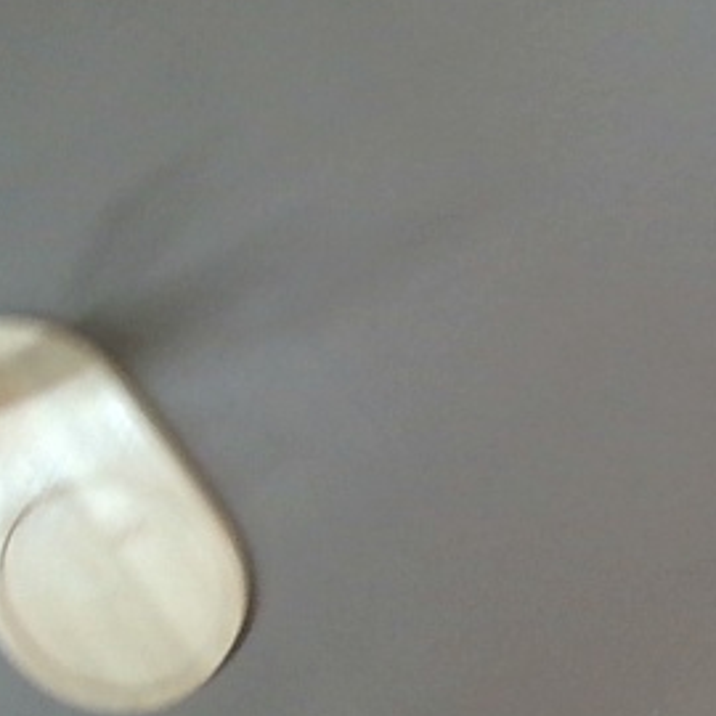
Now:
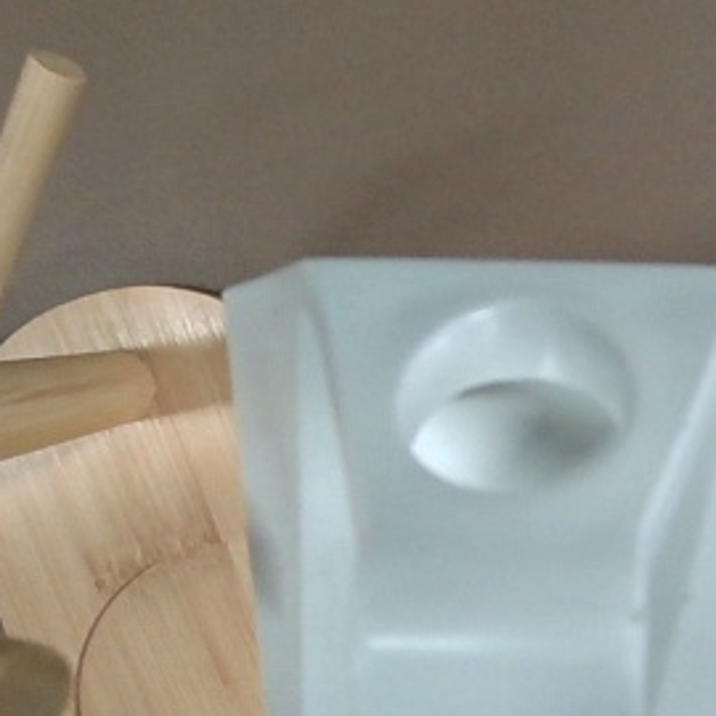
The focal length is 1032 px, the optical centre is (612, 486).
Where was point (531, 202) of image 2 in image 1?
[215, 204]
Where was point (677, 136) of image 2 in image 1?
[303, 132]
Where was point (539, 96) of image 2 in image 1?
[200, 128]
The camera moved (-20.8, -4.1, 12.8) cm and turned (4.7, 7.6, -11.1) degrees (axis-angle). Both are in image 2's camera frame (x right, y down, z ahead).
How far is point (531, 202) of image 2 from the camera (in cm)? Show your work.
In image 1: (215, 204)
Lens distortion: small
With the camera's turn undone = (215, 204) rotated by (-4.7, -7.6, 11.1) degrees = (118, 193)
Disparity in x = 118 − 531 = -413 px
Pixels from centre = 118 − 612 = -494 px
Depth = (focal length × move right − pixels from centre × move ahead) ÷ disparity = (1032 × (-20.8) − (-494) × 12.8) ÷ (-413) = (-21465.6 − (-6323.2)) ÷ (-413) = -15142.4 ÷ (-413) = 36.7 cm
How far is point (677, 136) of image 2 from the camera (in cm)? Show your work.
In image 1: (303, 132)
Lens distortion: small
With the camera's turn undone = (303, 132) rotated by (-4.7, -7.6, 11.1) degrees = (227, 144)
Disparity in x = 227 − 677 = -450 px
Pixels from centre = 227 − 612 = -385 px
Depth = (focal length × move right − pixels from centre × move ahead) ÷ disparity = (1032 × (-20.8) − (-385) × 12.8) ÷ (-450) = (-21465.6 − (-4928)) ÷ (-450) = -16537.6 ÷ (-450) = 36.8 cm
